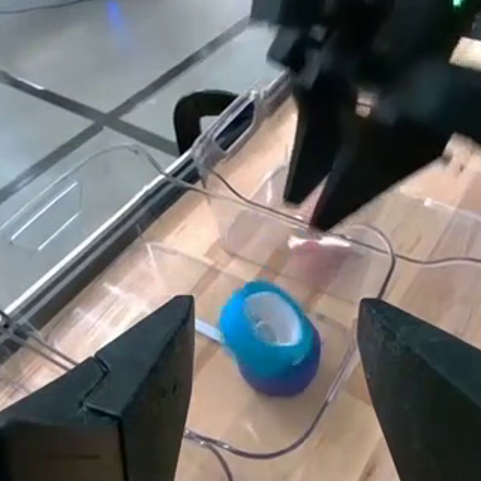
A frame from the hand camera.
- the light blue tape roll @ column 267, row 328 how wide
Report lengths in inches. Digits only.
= 2.5
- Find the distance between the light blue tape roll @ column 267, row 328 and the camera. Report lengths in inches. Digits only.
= 13.3
